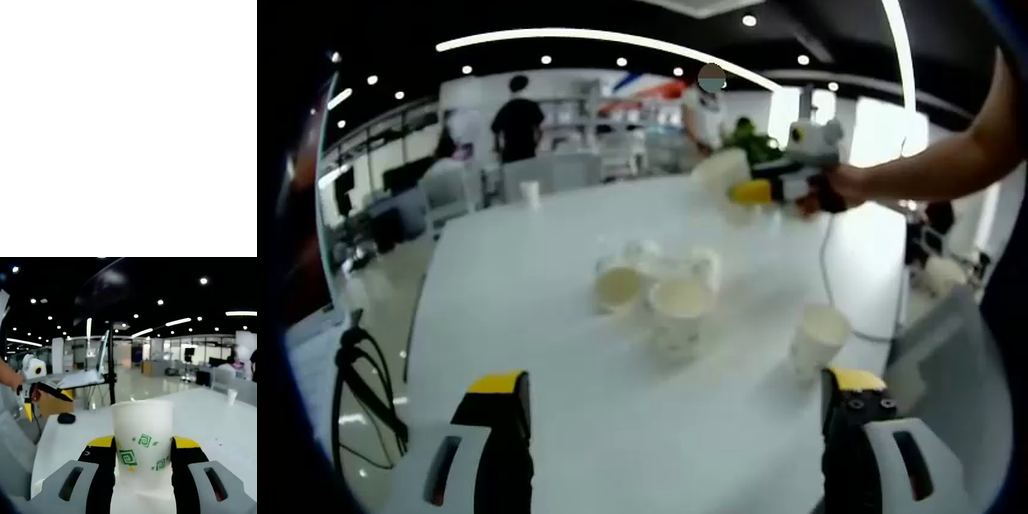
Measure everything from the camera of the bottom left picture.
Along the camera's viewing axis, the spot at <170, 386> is 3.8 metres out.
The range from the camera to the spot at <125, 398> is 3.0 metres.
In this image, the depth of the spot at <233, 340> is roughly 3.1 metres.
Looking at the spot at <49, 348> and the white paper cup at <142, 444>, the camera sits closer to the white paper cup at <142, 444>.
